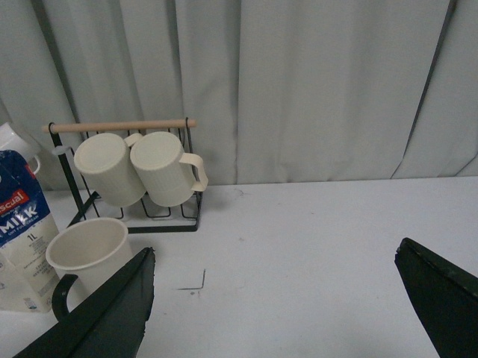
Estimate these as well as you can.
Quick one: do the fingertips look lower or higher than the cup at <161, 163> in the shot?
lower

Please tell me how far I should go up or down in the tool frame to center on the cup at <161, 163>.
down by 11.3 centimetres

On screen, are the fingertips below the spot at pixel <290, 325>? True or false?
false

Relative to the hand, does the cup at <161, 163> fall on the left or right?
left

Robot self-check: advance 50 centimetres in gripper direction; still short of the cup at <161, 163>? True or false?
false

